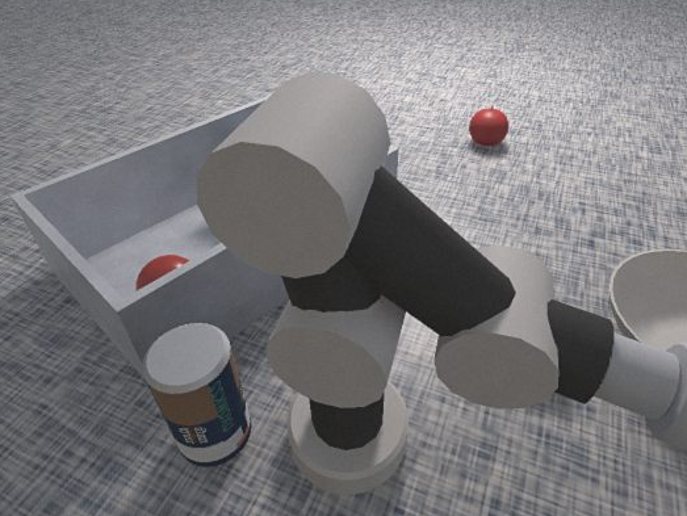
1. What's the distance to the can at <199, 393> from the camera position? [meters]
0.358 m.
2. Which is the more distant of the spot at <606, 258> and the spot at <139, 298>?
The spot at <606, 258>.
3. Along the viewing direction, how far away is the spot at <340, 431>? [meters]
0.384 m.
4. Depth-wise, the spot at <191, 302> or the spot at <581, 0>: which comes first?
The spot at <191, 302>.
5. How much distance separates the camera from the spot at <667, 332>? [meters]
0.523 m.
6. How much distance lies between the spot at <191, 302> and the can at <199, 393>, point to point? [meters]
0.130 m.
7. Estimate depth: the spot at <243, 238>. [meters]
0.252 m.
